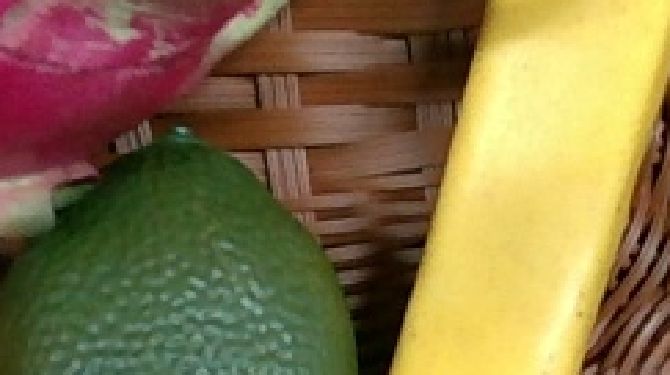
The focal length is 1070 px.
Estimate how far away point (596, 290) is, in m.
0.192
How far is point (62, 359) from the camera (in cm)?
16.2
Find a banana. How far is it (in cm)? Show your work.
Pixel: (574, 59)
Edge pixels: (430, 227), (609, 275)
Span in pixels = sqrt((609 - 430)**2 + (275 - 227)**2) = 185 px
Physical span ~ 3.3 cm
Distance from the camera = focal length * physical span / span in pixels = 1070 * 3.3 / 185 = 19.1 cm
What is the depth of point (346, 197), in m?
0.218
